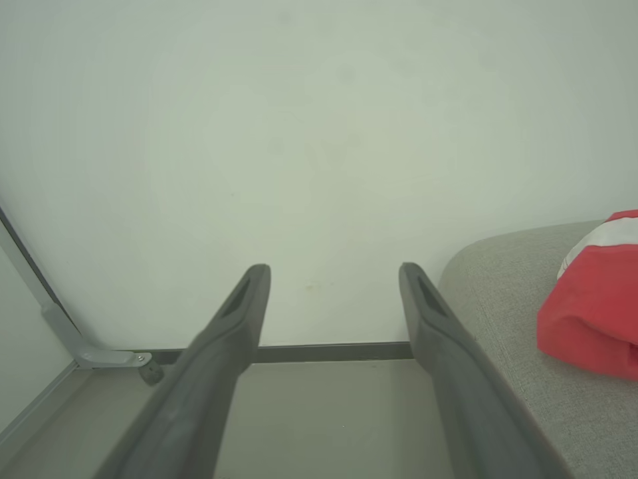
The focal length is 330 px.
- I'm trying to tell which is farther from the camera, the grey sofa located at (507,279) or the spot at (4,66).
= spot at (4,66)
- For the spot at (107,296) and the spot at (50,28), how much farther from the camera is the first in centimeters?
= 26.4
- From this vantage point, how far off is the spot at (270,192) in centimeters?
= 58.0
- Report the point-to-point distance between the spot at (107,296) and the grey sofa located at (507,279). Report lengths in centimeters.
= 82.9
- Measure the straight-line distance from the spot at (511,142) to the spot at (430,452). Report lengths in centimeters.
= 50.7
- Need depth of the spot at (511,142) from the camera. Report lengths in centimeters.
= 45.8
